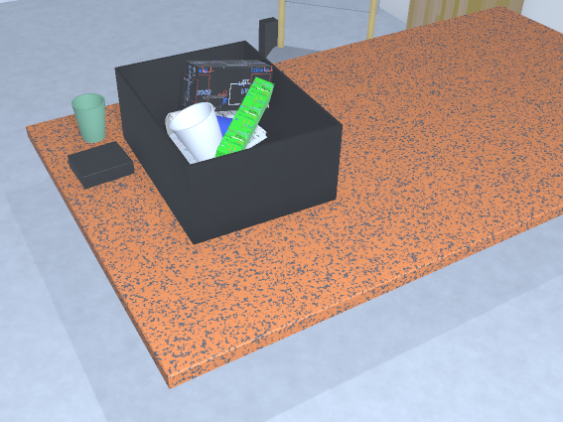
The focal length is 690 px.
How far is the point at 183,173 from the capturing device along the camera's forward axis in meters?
1.169

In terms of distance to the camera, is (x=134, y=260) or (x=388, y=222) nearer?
(x=134, y=260)

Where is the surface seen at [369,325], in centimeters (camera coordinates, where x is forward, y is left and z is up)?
(234.5, -29.5, -38.1)

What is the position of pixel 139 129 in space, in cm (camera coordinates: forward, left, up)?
(136.0, 28.2, 16.1)

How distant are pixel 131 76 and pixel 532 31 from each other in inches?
47.68

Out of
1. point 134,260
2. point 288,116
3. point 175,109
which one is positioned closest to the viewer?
point 134,260

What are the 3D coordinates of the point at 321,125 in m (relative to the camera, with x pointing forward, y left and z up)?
(1.309, -0.075, 0.162)

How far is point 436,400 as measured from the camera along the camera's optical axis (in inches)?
83.36

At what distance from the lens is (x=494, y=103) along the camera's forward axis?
1.665 meters

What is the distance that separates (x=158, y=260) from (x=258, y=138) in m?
0.354

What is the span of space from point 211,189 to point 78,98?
473 mm

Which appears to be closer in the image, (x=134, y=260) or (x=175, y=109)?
(x=134, y=260)

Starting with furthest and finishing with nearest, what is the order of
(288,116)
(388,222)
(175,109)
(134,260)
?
1. (175,109)
2. (288,116)
3. (388,222)
4. (134,260)

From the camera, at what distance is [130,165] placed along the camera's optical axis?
1388 millimetres

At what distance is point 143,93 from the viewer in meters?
1.466

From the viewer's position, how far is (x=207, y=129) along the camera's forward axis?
1.207 meters

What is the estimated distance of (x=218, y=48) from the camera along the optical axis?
1492mm

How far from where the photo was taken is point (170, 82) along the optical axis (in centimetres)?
148.2

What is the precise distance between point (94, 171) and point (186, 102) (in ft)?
0.746

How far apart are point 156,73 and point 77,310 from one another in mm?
1183

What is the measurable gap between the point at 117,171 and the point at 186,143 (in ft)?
0.737

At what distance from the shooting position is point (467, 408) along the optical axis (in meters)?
2.099
